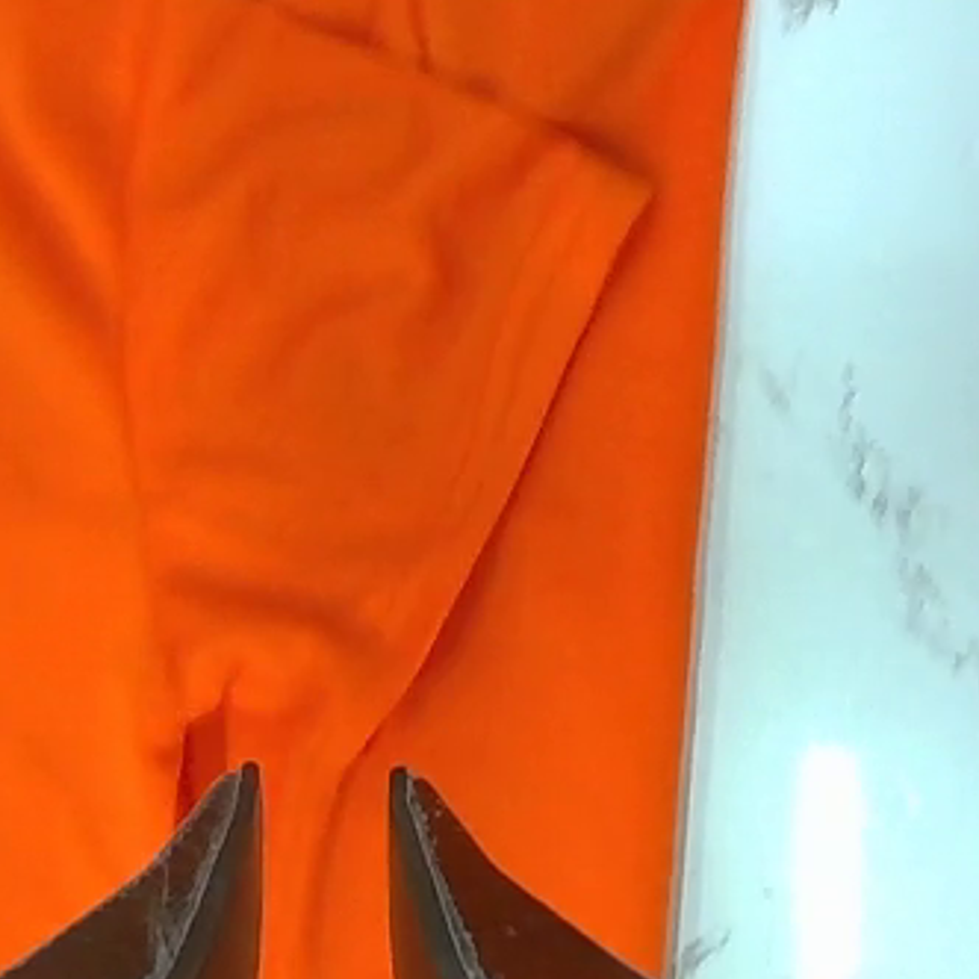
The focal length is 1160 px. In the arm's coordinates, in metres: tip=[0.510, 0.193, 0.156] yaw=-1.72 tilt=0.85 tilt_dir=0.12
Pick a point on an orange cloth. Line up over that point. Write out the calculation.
Orange cloth: pixel (287, 258)
Going straight down, the gripper lands at: (481, 702)
Error right in the image ≈ -0.044 m
Error up in the image ≈ 0.104 m
Image right, in the arm's axes = (cos(yaw), sin(yaw)) = (cos(-1.72), sin(-1.72)) = (-0.149, -0.989)
Image up, in the arm's axes = (-sin(yaw), cos(yaw)) = (0.989, -0.149)
Move = error right * image right + error up * image up = -0.044 * (-0.149, -0.989) + 0.104 * (0.989, -0.149) = (0.109, 0.028) m
Target = tip + move = (0.510, 0.193) + (0.109, 0.028) = (0.619, 0.221) m
Distance to move = sqrt(0.109^2 + 0.028^2) = 0.113 m
Already lined up (within 0.02 m)? 0.113 >= 0.02, so no
